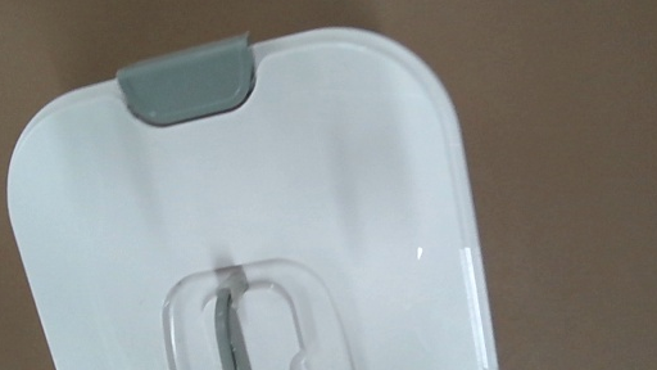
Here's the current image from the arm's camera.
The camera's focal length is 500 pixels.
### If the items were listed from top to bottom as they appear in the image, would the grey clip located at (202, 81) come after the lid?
No

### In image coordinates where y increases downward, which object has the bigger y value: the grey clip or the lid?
The lid

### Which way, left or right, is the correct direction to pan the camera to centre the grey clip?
Left

